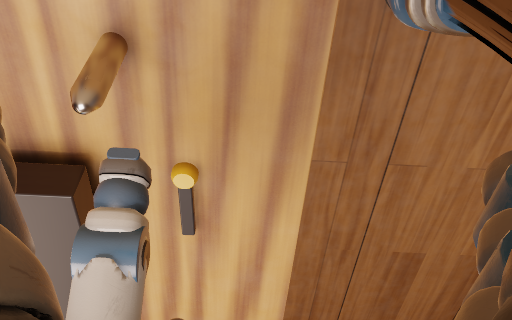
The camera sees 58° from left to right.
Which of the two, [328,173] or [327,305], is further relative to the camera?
[327,305]

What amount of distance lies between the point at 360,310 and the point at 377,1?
1417 millimetres

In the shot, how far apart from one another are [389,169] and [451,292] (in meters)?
0.80

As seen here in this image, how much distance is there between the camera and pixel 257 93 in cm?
39.0

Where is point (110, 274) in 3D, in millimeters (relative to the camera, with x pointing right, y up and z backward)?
(-57, -45, -184)

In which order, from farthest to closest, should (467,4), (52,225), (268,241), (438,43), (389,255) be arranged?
(389,255) → (438,43) → (467,4) → (268,241) → (52,225)

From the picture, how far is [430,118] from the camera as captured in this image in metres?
1.38

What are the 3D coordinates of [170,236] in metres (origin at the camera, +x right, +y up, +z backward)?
(-0.094, -0.084, -0.513)

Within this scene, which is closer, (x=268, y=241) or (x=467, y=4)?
(x=268, y=241)

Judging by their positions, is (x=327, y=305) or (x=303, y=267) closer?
(x=303, y=267)

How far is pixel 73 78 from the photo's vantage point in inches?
15.06

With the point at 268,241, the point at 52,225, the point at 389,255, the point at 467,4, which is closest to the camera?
the point at 52,225

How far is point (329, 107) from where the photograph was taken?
136.3cm

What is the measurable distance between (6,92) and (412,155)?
1297 mm

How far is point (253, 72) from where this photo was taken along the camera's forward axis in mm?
377

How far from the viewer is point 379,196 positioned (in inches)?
63.09

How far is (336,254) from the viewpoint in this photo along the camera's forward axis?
181.6cm

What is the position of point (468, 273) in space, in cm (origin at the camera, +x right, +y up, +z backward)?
(85.9, -45.9, -188.6)

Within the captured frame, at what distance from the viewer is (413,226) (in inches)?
67.02

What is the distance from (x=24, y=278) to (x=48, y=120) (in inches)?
14.97

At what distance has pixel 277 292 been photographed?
0.58 meters

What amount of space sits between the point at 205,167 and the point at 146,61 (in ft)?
0.39

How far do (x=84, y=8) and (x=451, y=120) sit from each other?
126.2 cm
